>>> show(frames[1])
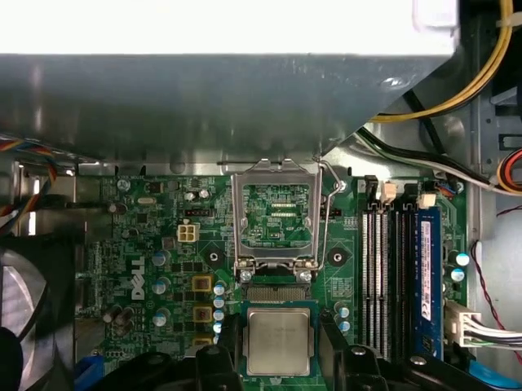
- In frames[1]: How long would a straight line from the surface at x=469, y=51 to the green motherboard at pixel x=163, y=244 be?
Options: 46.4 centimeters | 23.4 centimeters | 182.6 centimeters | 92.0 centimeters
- 23.4 centimeters
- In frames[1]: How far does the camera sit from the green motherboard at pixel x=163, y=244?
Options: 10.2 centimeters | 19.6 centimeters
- 19.6 centimeters
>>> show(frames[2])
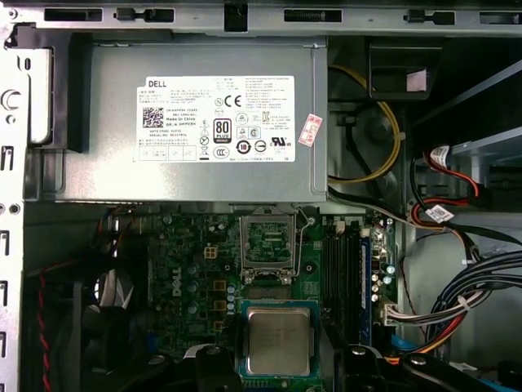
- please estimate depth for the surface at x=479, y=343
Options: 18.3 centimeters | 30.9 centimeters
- 30.9 centimeters
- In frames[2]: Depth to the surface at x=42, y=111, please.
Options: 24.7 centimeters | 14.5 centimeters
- 14.5 centimeters
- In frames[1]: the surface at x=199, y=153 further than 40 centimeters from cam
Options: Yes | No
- No
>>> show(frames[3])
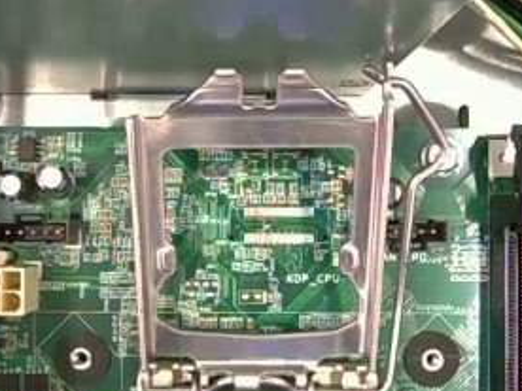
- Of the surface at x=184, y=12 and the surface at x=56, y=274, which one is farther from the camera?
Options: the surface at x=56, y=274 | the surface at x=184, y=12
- the surface at x=56, y=274
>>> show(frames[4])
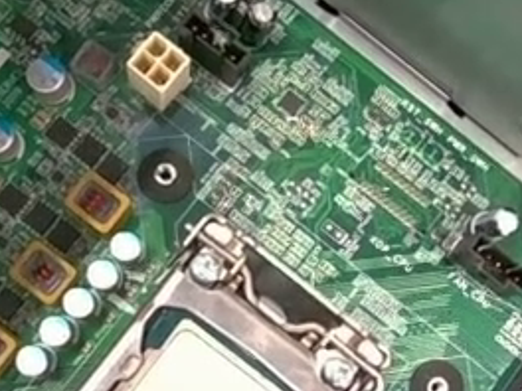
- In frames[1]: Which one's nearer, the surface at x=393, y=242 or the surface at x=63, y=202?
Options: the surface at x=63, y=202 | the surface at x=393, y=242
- the surface at x=63, y=202
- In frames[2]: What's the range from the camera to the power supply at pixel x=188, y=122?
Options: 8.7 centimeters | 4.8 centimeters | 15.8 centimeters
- 15.8 centimeters
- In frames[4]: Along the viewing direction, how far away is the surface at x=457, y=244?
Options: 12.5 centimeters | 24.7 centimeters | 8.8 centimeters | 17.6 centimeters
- 17.6 centimeters
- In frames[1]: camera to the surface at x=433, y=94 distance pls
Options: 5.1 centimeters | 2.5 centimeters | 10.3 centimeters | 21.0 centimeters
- 21.0 centimeters
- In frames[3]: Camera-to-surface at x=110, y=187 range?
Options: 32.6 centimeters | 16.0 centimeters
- 16.0 centimeters
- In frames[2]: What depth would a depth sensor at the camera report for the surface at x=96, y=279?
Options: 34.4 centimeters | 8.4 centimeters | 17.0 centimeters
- 17.0 centimeters
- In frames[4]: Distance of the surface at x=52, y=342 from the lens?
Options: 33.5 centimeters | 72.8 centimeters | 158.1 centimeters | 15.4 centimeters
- 15.4 centimeters
